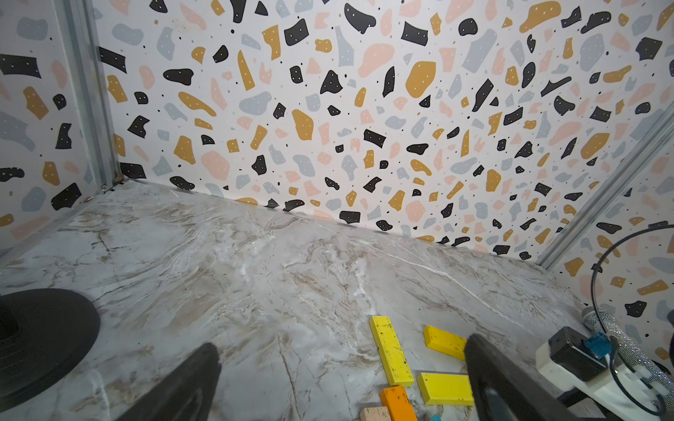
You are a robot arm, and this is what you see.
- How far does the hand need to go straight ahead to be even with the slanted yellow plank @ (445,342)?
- 17.8cm.
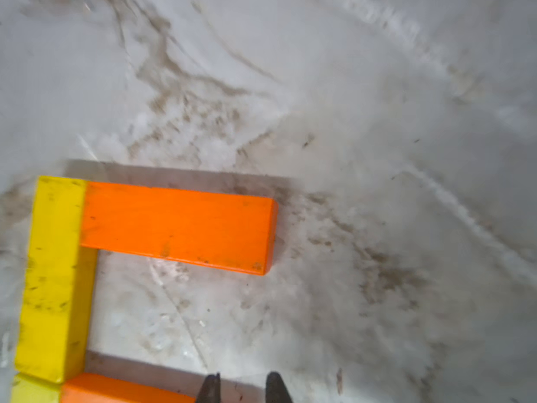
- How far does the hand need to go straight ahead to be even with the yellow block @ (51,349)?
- 3.4cm.
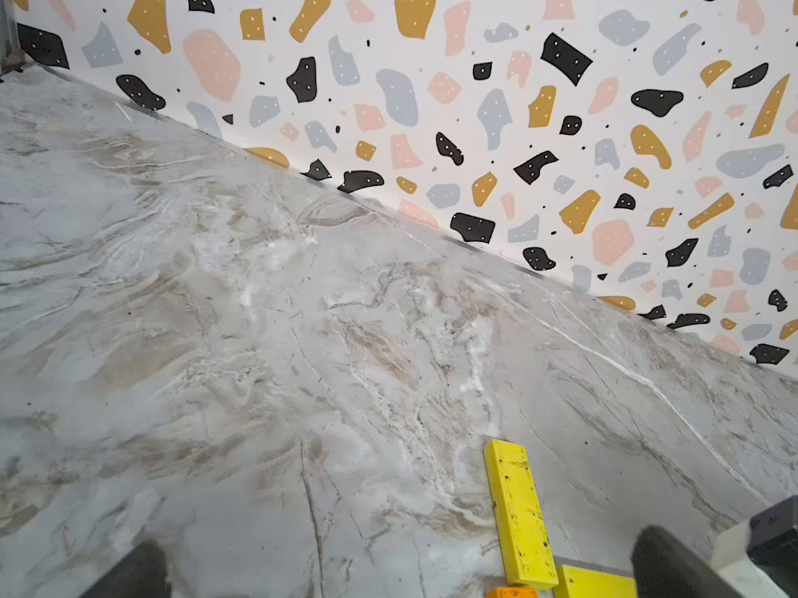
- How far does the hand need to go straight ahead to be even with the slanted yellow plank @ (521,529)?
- 13.6cm.
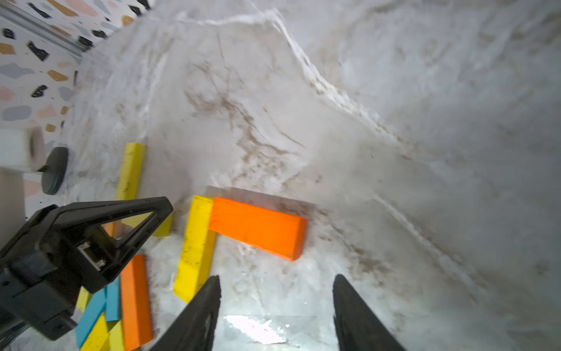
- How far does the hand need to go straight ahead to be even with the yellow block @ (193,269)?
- 6.2cm.
